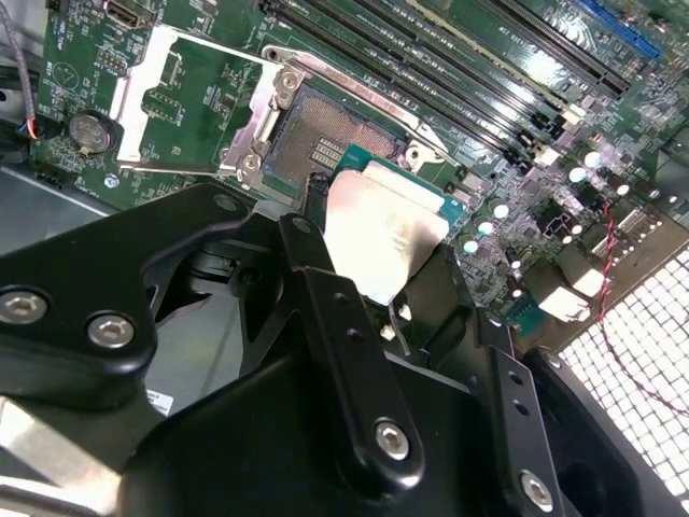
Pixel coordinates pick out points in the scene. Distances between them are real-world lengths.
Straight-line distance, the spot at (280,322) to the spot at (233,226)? 26 mm
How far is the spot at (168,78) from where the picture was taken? 204 mm
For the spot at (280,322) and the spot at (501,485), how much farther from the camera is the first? 28 mm
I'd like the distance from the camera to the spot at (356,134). 213 mm
